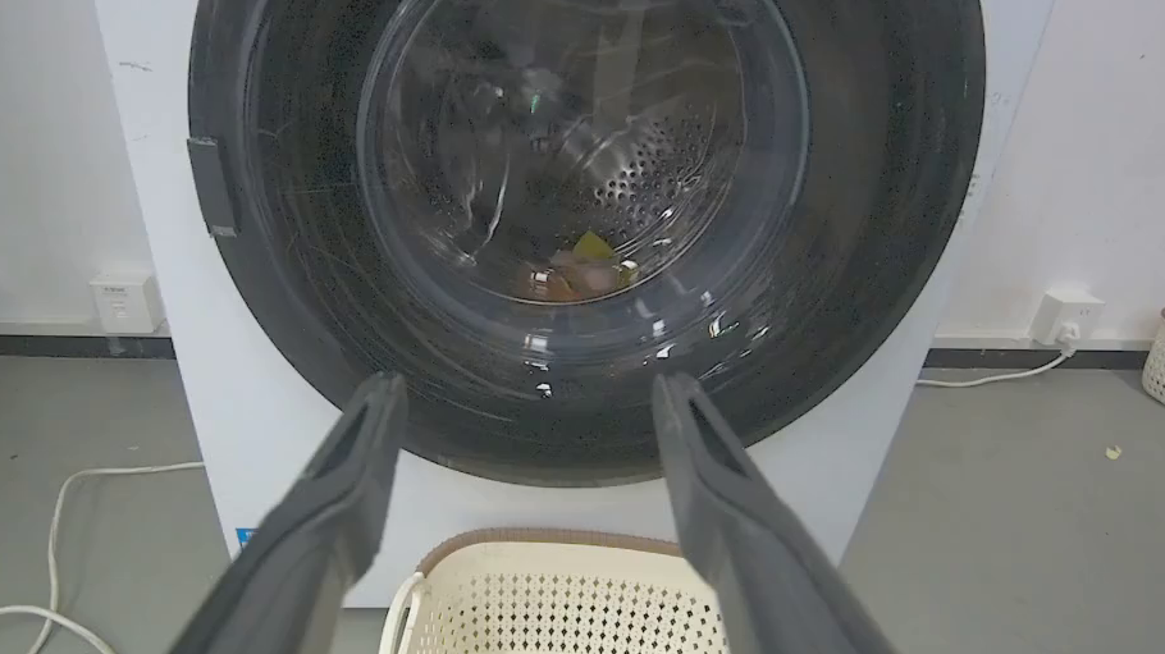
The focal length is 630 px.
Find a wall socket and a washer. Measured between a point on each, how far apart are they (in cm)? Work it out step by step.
Wall socket: at (1072, 306), depth ~ 110.1 cm
Washer: at (566, 152), depth ~ 46.0 cm
Offset across the image ~ 95.0 cm
Depth offset = 110.1 - 46.0 = 64.1 cm
Total distance = sqrt(offset across the image**2 + depth offset**2) = sqrt(95.0**2 + 64.1**2) = 114.6 cm
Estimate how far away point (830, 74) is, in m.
0.38
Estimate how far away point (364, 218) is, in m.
0.45
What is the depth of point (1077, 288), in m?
1.12
